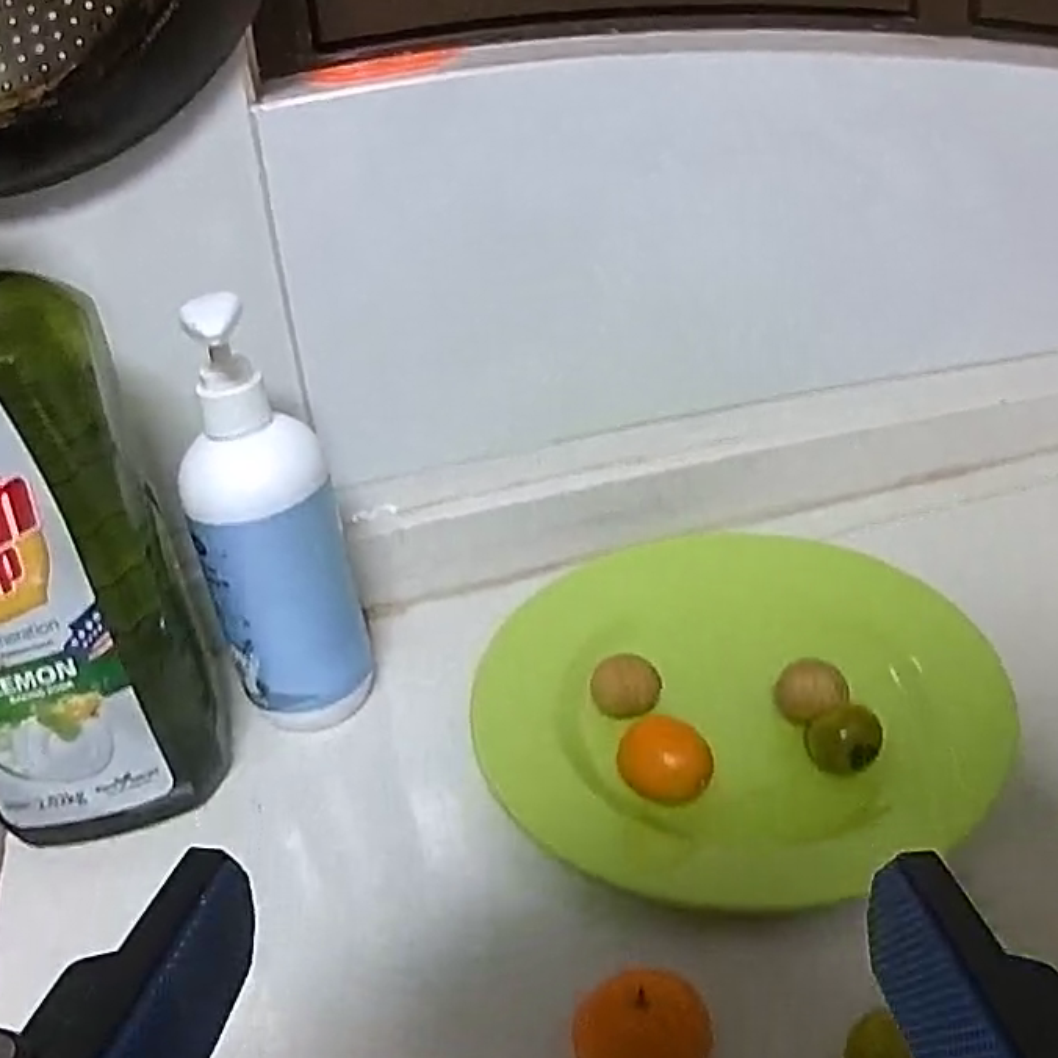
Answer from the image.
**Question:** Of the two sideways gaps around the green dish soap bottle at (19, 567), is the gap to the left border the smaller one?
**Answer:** yes

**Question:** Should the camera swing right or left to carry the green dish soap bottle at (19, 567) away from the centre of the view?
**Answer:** right

